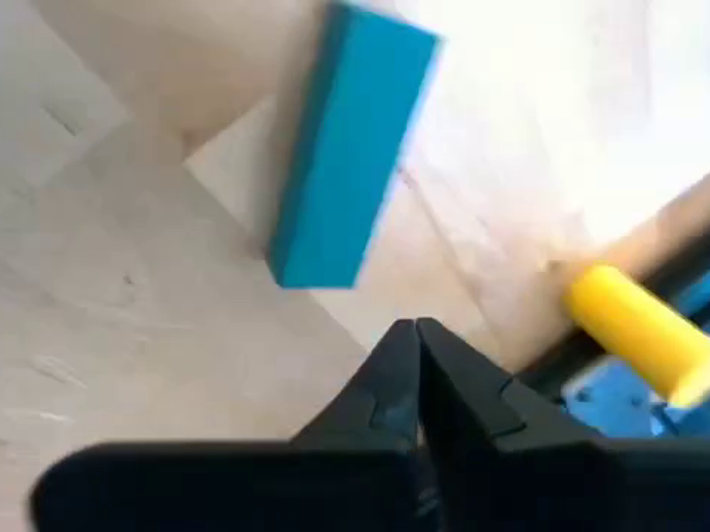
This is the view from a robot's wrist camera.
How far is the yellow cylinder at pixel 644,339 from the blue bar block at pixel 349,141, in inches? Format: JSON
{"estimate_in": 5.8}
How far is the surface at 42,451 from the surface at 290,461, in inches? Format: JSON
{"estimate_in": 6.3}
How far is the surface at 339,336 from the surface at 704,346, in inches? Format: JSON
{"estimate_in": 5.6}
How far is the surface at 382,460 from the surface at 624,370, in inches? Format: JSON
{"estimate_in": 10.0}
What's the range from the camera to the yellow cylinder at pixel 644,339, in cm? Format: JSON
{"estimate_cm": 18.7}
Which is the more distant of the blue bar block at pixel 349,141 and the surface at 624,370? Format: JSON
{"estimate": "surface at 624,370"}
